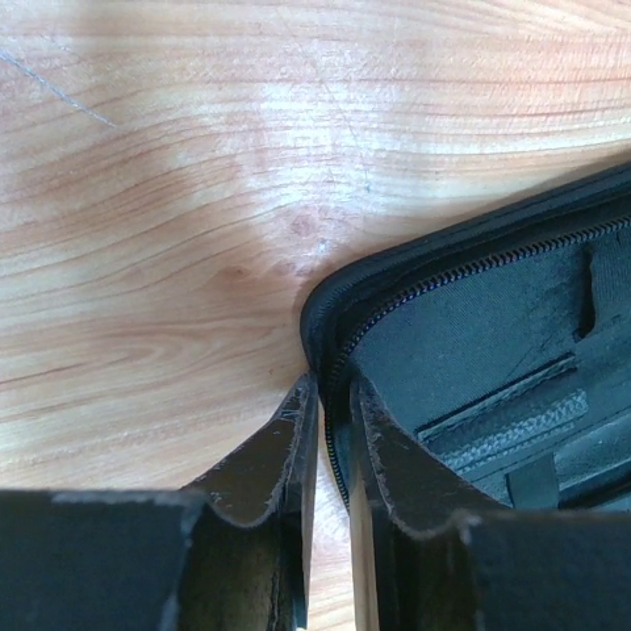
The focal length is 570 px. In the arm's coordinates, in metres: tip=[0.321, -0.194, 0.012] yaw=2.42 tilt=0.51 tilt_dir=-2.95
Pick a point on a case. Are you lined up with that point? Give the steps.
Case: pixel (613, 345)
Spot straight below the gripper: (328, 379)
Gap right in the picture ≈ 0.091 m
Gap up in the picture ≈ -0.002 m
Picture right, in the arm's axes = (cos(yaw), sin(yaw)) = (cos(2.42), sin(2.42)) = (-0.751, 0.661)
Picture up, in the arm's axes = (-sin(yaw), cos(yaw)) = (-0.661, -0.751)
Move = gap right × picture right + gap up × picture up = 0.091 × (-0.751, 0.661) + (-0.002) × (-0.661, -0.751) = (-0.067, 0.062) m
Goal = tip + move = (0.321, -0.194) + (-0.067, 0.062) = (0.254, -0.132) m
Length of the move = √((-0.067)² + 0.062²) = 0.091 m
Lined up (within 0.02 m)? 0.091 ≥ 0.02, so no
